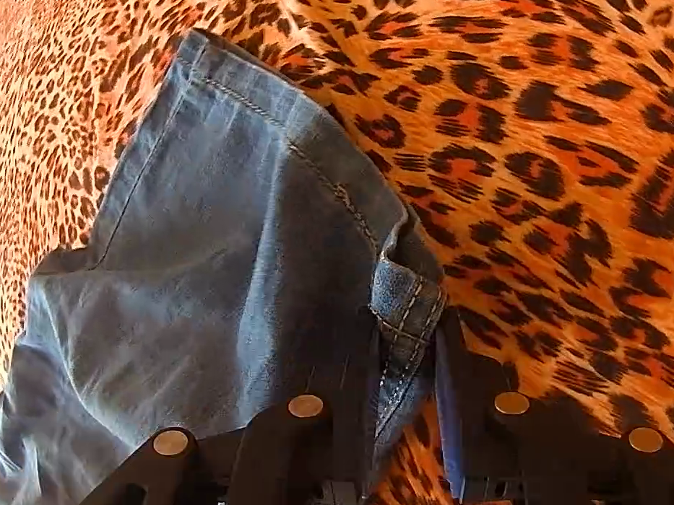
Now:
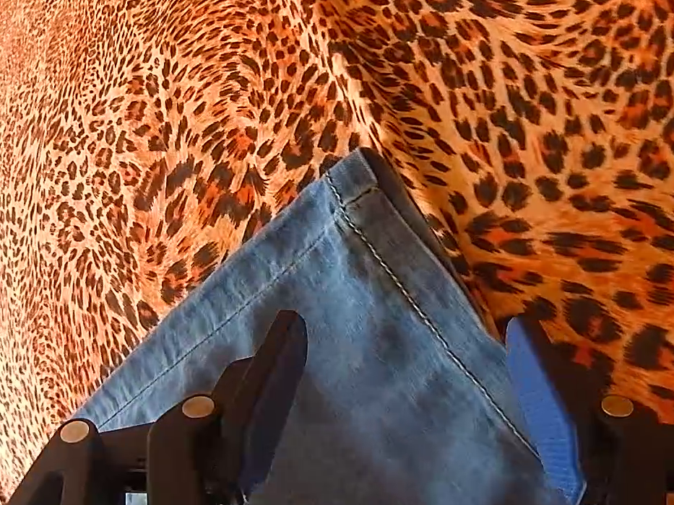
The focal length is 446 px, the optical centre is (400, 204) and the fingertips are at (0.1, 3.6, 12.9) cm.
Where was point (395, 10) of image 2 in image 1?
out of view
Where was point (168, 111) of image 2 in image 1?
[136, 10]
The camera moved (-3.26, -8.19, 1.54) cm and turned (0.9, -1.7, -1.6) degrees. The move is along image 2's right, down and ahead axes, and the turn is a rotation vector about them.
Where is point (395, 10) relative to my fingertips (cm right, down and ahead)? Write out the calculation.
Same point in image 1: out of view, so can't triangulate
Depth by eye ≈ 20.3 cm
Right of the camera ≈ -0.2 cm
Down from the camera ≈ -9.5 cm
Offset = (right, down, depth) − fingertips = (-0.2, -9.5, 20.3) − (0.1, 3.6, 12.9) = (-0.3, -13.1, 7.4) cm
Between the fingers? no
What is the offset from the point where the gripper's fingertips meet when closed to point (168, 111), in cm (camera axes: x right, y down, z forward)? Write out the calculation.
Same point in image 1: (136, 10)
Lens distortion: too large to triangulate
Depth by eye ≈ 25.1 cm
Right of the camera ≈ -14.7 cm
Down from the camera ≈ -5.9 cm
Offset = (right, down, depth) − fingertips = (-14.7, -5.9, 25.1) − (0.1, 3.6, 12.9) = (-14.8, -9.5, 12.2) cm
Between the fingers? no
